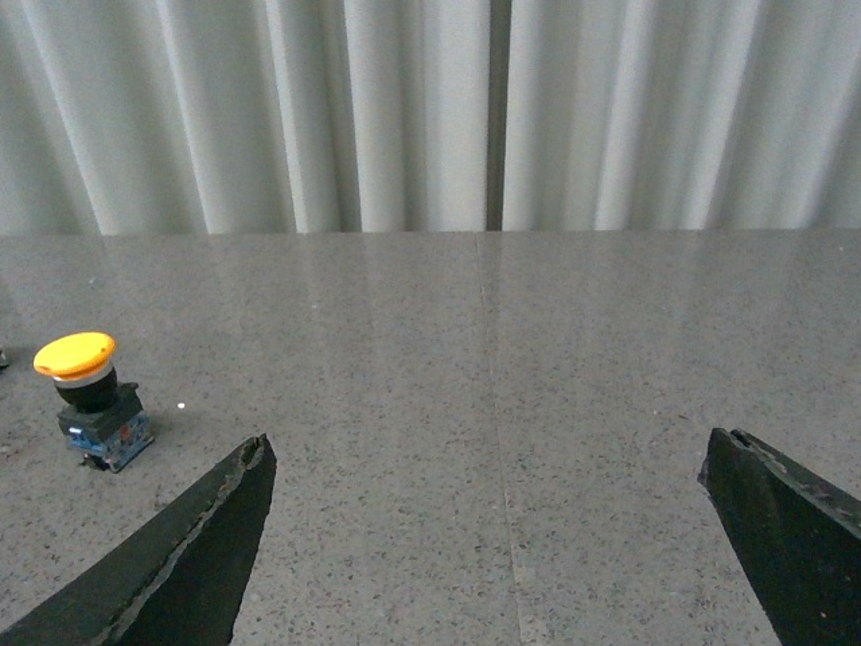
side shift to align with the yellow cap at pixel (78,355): Left: 19.7 centimetres
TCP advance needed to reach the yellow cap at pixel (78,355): 16.2 centimetres
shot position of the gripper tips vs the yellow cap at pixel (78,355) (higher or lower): Lower
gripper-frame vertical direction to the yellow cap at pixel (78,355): Down
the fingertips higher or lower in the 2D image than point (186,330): Lower
